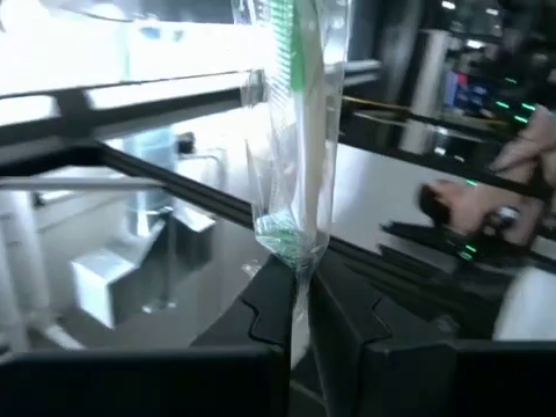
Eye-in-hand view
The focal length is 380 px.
Need depth of the surface at 336,322 from the camera. Answer in cm. Tell me briefly.

The camera depth at the surface at 336,322 is 8 centimeters.

Roughly how far is the surface at 385,87 from the surface at 336,322 in the actual scene (cm)? Use a full sentence.

The Euclidean distance from the surface at 385,87 to the surface at 336,322 measures 455 centimeters.

From the viewpoint of this shot, is the surface at 36,81 under 200 centimeters away? (Y/N)

Y

